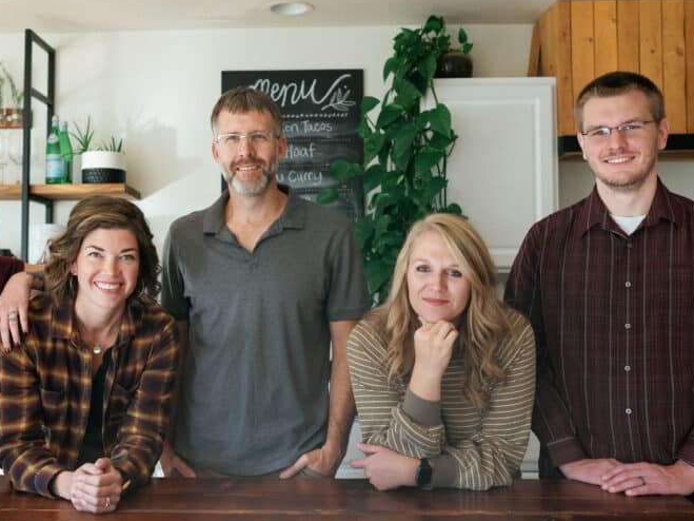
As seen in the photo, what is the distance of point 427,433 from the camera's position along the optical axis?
4.93 feet

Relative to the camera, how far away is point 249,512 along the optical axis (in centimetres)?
133

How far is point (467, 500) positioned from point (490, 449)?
0.14 meters

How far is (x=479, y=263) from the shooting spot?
167 cm

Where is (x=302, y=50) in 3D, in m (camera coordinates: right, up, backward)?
(-0.21, 0.97, -3.62)

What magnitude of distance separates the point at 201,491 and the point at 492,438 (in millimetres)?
581

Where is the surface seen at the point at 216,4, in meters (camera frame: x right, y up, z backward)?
(-0.55, 1.08, -3.28)

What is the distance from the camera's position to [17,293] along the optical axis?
1567 millimetres

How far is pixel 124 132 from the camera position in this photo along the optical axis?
141 inches

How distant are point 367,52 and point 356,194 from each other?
67 cm

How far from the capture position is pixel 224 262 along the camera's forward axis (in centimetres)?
185

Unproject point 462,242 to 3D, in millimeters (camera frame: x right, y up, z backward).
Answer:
(240, 38, -1653)

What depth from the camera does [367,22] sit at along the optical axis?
11.8 ft

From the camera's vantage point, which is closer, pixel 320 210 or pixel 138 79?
pixel 320 210

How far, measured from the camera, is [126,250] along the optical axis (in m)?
1.61

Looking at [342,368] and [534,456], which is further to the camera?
[534,456]

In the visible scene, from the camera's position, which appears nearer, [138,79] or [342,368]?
[342,368]

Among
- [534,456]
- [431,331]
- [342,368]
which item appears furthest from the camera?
[534,456]

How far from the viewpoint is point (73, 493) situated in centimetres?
134

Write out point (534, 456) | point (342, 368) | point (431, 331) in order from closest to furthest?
point (431, 331) → point (342, 368) → point (534, 456)

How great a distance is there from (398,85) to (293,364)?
184 centimetres

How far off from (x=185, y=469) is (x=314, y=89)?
2197mm

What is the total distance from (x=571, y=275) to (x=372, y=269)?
150 centimetres
